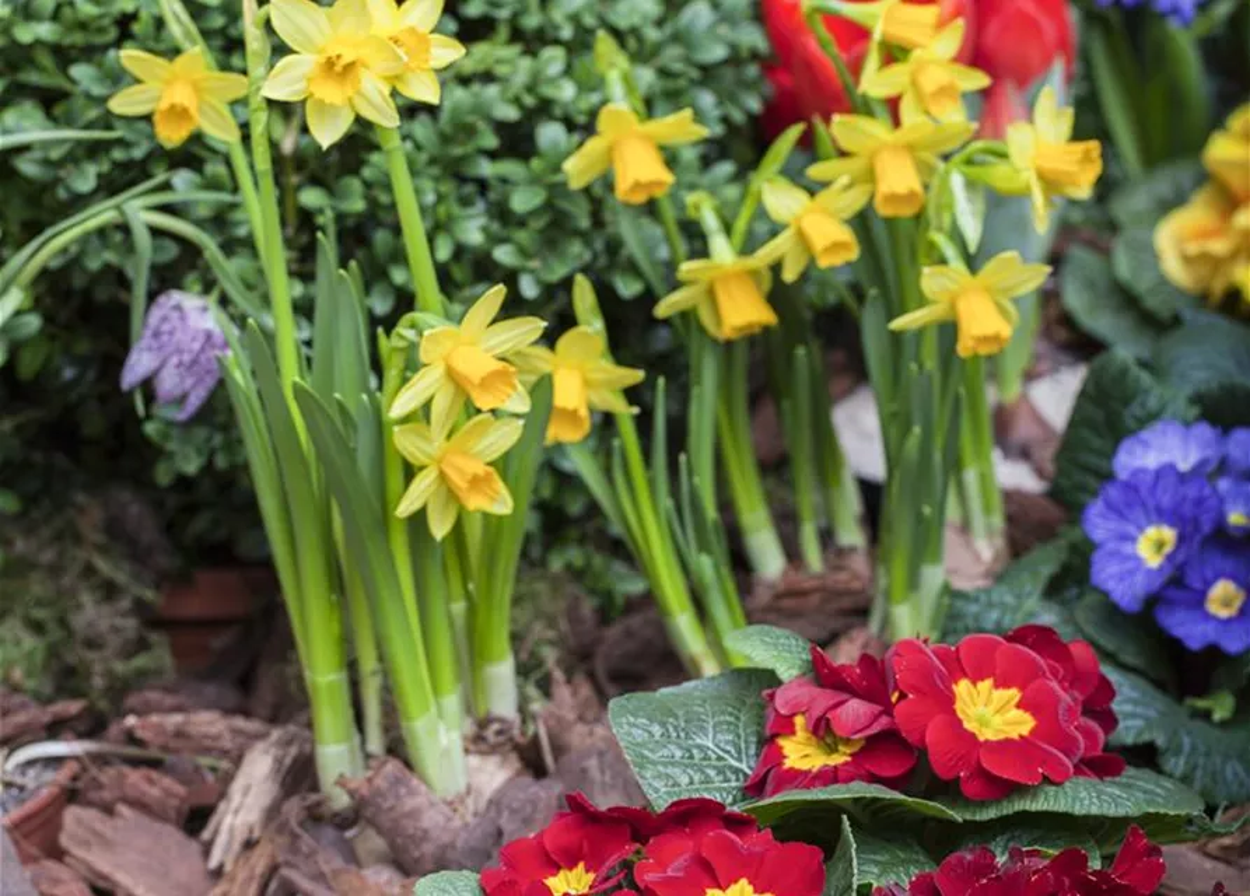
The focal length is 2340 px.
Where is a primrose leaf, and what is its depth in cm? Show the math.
Location: (694, 737)
Edge pixels: (626, 758), (763, 713)
Size in pixels = √((763 - 626)² + (758 - 713)²) = 144 px
True size ≈ 4.0 cm
Distance = focal length × true size / size in pixels = 2340 × 4.0 / 144 = 65.0 cm
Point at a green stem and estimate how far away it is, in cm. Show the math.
Location: (412, 224)
Edge pixels: (387, 128), (436, 314)
Size in pixels = √((436 - 387)² + (314 - 128)²) = 192 px
True size ≈ 5.5 cm
Distance = focal length × true size / size in pixels = 2340 × 5.5 / 192 = 67.0 cm
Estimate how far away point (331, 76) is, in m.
0.62
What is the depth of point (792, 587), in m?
0.80
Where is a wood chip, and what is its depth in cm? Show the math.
Location: (258, 794)
Edge pixels: (209, 867), (303, 730)
Size in pixels = √((303 - 209)² + (867 - 730)²) = 166 px
True size ≈ 5.2 cm
Distance = focal length × true size / size in pixels = 2340 × 5.2 / 166 = 73.3 cm
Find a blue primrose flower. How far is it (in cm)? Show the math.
Location: (1147, 531)
Edge pixels: (1099, 587), (1194, 476)
Size in pixels = √((1194 - 1099)² + (587 - 476)²) = 146 px
True size ≈ 4.6 cm
Distance = focal length × true size / size in pixels = 2340 × 4.6 / 146 = 73.7 cm
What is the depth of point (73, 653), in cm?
82.1
